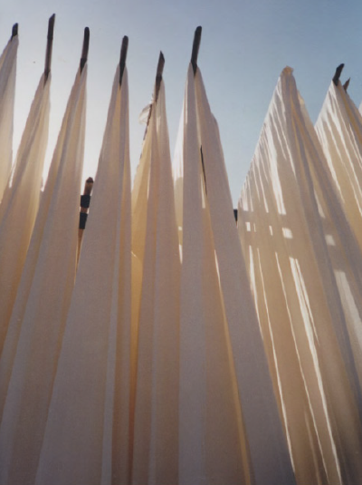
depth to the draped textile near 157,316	234 centimeters
